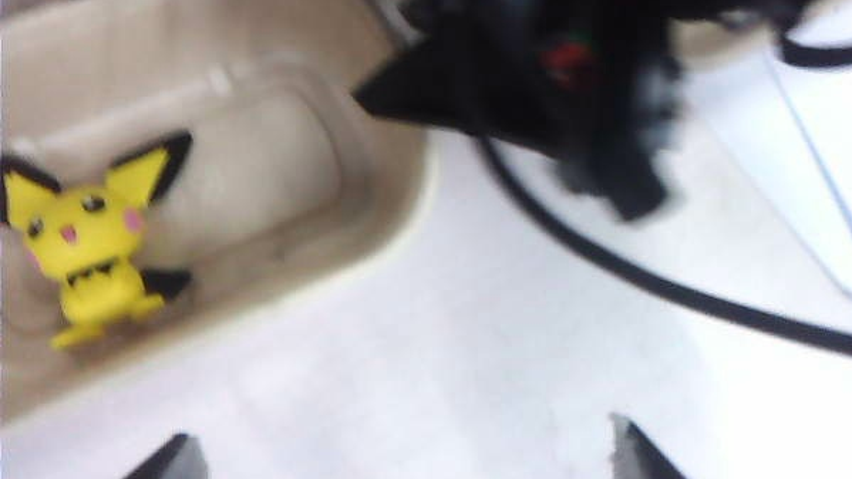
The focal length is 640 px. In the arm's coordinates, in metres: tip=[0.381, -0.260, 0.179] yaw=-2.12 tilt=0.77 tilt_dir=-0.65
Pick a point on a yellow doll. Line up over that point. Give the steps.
Yellow doll: pixel (83, 229)
Going straight down, the gripper lands at: (398, 397)
Offset right in the picture ≈ -0.107 m
Offset up in the picture ≈ 0.052 m
Picture right, in the arm's axes = (cos(yaw), sin(yaw)) = (cos(-2.12), sin(-2.12)) = (-0.522, -0.853)
Picture up, in the arm's axes = (-sin(yaw), cos(yaw)) = (0.853, -0.522)
Move = offset right × picture right + offset up × picture up = -0.107 × (-0.522, -0.853) + 0.052 × (0.853, -0.522) = (0.100, 0.064) m
New position = tip + move = (0.381, -0.260) + (0.100, 0.064) = (0.481, -0.196) m
Length of the move = √(0.100² + 0.064²) = 0.119 m
Lined up to begin with (within 0.02 m)? 0.119 ≥ 0.02, so no
